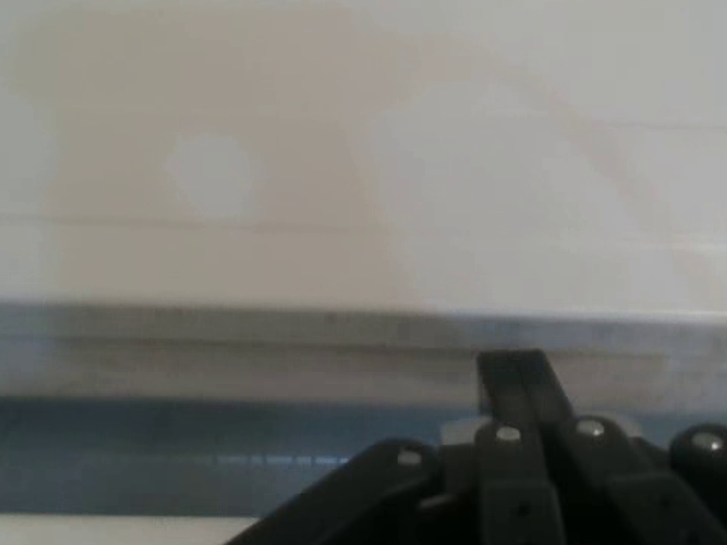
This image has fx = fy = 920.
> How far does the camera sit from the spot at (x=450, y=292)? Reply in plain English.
The camera is 0.207 m from the spot at (x=450, y=292).
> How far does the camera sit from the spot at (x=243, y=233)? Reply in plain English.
The camera is 0.211 m from the spot at (x=243, y=233).
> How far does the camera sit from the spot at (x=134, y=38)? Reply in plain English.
The camera is 0.239 m from the spot at (x=134, y=38).
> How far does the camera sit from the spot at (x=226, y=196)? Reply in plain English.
The camera is 0.216 m from the spot at (x=226, y=196).
